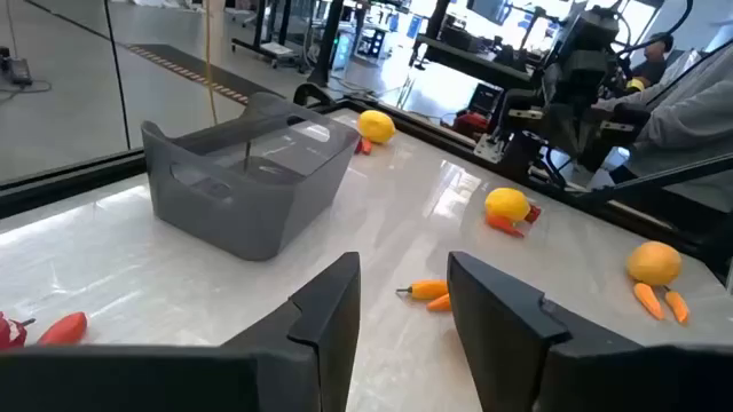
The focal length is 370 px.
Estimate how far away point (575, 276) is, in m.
0.462
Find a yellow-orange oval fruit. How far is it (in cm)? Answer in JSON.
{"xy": [655, 259], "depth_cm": 47.8}
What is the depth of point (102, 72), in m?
2.812
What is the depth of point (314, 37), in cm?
446.9
